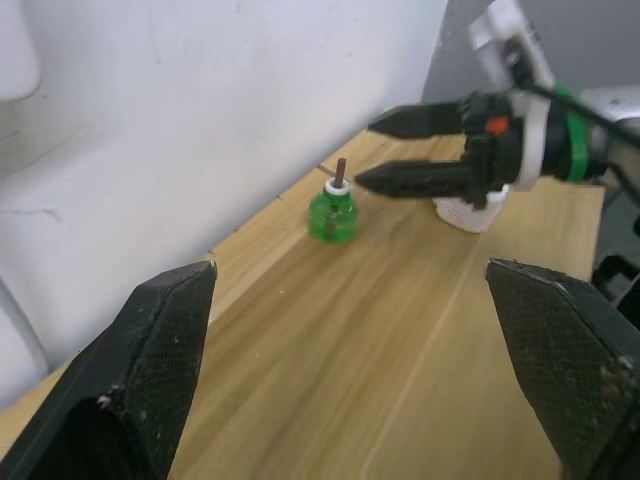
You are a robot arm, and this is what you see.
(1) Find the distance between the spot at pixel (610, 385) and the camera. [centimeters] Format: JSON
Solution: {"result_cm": 6.1}
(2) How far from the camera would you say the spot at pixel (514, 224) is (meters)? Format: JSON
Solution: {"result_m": 0.408}
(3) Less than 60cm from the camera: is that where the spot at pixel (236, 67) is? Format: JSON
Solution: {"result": true}
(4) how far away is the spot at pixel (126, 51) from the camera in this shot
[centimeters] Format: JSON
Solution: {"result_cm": 21.2}
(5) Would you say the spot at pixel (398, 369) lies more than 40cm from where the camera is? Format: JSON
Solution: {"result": false}
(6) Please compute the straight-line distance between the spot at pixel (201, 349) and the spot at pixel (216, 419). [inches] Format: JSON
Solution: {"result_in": 7.0}
